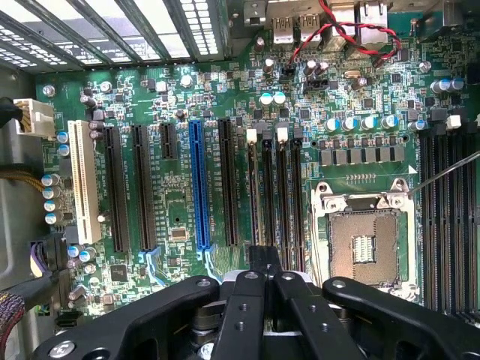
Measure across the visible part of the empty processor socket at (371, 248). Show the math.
Real span: about 4.8 cm
Endpoints: (331, 248), (396, 248)
Span in the image = 396 - 331 = 65 px
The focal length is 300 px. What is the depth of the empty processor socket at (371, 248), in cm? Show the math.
Distance from the camera = focal length * real span / span in the image = 300 * 4.8 / 65 = 22.2 cm
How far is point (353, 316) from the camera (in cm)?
10.2
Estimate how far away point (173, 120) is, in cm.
21.3
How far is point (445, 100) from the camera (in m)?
0.211
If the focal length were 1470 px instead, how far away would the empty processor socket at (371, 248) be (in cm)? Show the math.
Distance from the camera = focal length * real span / span in the image = 1470 * 4.8 / 65 = 108.6 cm
